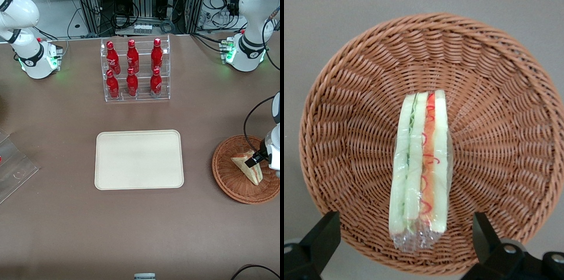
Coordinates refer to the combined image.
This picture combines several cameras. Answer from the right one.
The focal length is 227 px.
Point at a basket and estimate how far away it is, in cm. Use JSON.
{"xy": [342, 117], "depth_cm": 27.8}
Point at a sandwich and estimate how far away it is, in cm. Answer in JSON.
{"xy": [420, 183], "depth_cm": 19.5}
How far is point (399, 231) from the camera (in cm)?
18.0
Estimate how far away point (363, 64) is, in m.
0.247
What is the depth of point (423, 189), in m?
0.193
